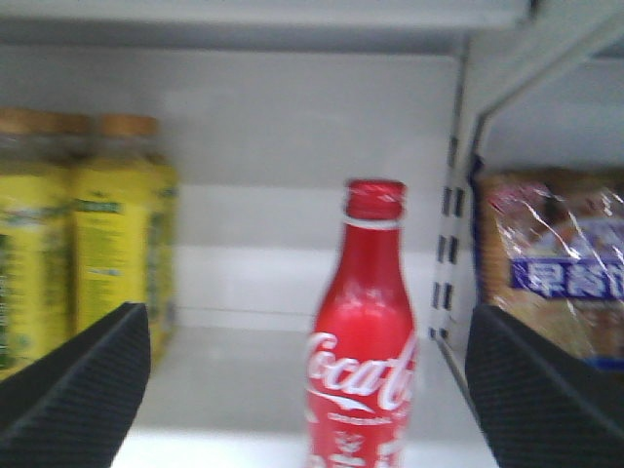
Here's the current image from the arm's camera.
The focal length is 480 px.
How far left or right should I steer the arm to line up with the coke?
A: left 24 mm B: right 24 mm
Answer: B
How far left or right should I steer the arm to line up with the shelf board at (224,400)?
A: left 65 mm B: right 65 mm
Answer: A
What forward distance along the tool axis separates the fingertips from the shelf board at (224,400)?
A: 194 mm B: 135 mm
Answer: A
